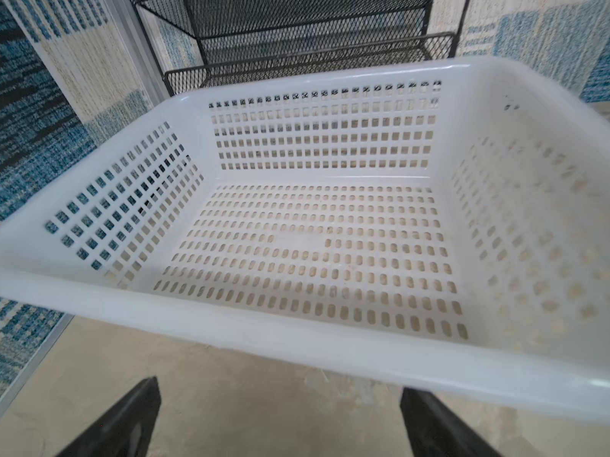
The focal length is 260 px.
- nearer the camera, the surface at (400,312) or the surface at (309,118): The surface at (400,312)
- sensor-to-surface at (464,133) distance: 0.25 meters
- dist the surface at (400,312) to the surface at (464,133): 0.17 meters
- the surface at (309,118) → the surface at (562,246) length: 0.22 meters
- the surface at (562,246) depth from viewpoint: 0.14 meters
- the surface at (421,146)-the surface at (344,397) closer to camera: The surface at (344,397)
